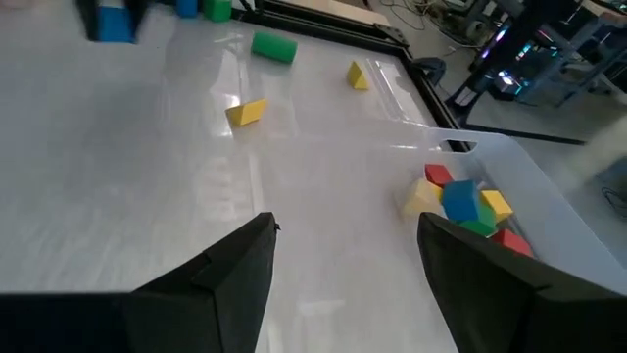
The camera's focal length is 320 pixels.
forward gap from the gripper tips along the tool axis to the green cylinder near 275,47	0.386 m
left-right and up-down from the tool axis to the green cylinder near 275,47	Left: 0.064 m / up: 0.068 m
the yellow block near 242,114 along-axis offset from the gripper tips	0.255 m
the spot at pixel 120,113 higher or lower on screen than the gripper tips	Higher
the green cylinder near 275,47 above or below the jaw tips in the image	Above
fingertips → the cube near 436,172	0.283 m
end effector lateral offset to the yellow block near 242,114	Left: 0.088 m
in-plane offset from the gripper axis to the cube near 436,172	Right: 0.128 m / down: 0.066 m
